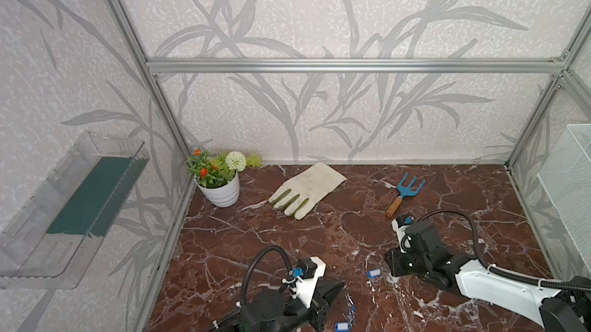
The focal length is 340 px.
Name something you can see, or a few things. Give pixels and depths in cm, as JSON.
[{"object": "cream green gardening glove", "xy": [298, 197], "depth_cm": 111.6}, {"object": "artificial green plant with flowers", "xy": [211, 171], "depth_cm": 100.8}, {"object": "white flower pot", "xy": [225, 195], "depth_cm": 105.8}]
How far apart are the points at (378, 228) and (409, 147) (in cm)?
36.3
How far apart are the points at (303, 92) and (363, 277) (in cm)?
59.7
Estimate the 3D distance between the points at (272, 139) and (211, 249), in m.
0.44
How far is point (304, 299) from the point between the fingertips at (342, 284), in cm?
10.3
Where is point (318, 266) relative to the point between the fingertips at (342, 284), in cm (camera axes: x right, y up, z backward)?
-4.7, 6.0, 9.6
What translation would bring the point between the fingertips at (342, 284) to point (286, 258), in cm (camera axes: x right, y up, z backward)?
-10.4, 7.8, 11.2
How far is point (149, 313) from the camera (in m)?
0.91
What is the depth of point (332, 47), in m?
0.95
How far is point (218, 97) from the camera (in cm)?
106.8
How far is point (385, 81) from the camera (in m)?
1.04
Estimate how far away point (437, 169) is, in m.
1.23
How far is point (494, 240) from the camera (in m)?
1.04
